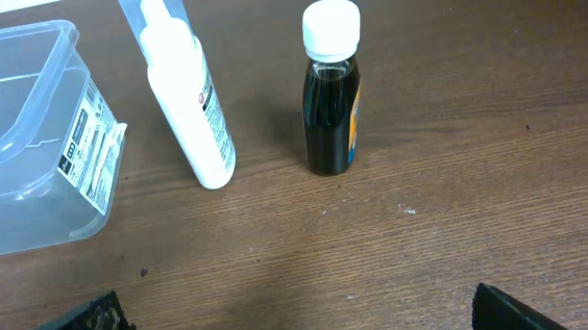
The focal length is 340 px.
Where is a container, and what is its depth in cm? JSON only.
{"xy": [40, 133], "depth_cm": 19.1}
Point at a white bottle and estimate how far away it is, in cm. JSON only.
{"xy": [178, 74], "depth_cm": 18.3}
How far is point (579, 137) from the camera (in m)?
0.244
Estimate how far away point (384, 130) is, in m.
0.271
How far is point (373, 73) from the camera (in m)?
0.315
